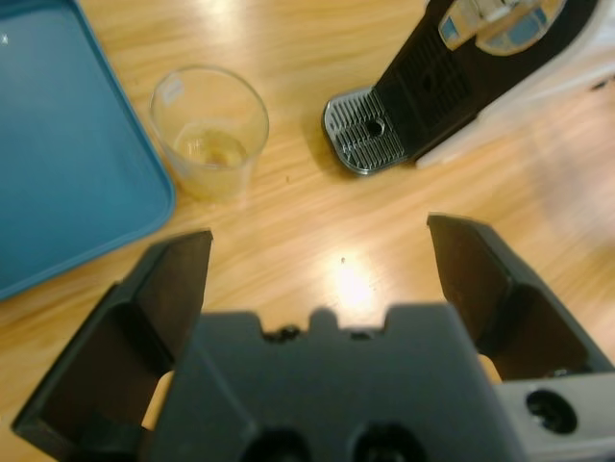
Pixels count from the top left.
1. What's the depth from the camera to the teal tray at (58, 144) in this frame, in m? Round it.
Roughly 0.23 metres
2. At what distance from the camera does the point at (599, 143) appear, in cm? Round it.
Roughly 45 centimetres
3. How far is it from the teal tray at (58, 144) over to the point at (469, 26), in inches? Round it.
Roughly 12 inches
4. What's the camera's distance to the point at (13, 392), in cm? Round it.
Roughly 20 centimetres
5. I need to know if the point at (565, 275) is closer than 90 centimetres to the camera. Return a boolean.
True
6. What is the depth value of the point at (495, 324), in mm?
Roughly 78 millimetres
